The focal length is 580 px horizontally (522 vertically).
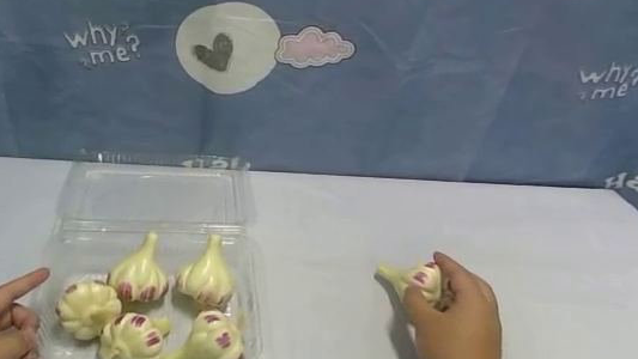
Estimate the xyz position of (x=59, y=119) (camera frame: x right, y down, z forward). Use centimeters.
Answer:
(-32.7, -8.2, 68.7)

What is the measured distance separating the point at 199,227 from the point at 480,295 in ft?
1.006

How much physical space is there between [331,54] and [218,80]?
0.140 metres

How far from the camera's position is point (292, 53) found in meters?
0.681

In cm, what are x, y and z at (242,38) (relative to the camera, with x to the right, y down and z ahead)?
(-8.7, -18.0, 64.7)

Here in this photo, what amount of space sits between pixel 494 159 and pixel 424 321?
32.7 cm

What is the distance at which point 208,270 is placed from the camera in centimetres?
59.3

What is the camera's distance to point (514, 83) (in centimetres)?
74.9

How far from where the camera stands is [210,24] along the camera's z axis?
0.624 metres

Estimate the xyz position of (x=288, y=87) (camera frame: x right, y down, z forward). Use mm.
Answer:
(-38, -127, 717)

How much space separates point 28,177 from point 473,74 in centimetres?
57.3

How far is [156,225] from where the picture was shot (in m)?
0.687

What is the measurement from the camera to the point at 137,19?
61.7 centimetres

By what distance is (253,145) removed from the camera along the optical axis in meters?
0.777

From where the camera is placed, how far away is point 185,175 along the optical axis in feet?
2.470

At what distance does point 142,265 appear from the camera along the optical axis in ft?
1.897
